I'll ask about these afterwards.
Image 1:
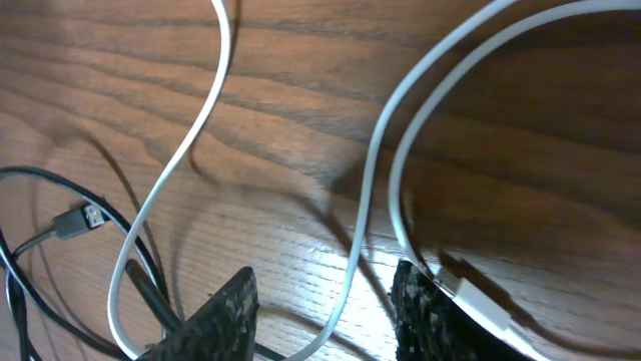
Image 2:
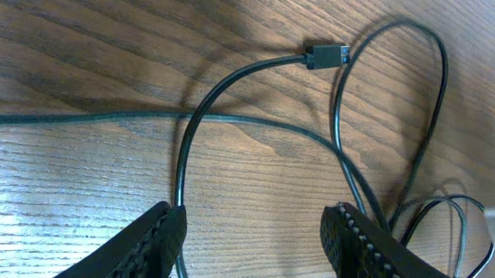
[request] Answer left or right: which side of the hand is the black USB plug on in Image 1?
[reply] left
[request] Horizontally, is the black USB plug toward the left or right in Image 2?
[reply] right
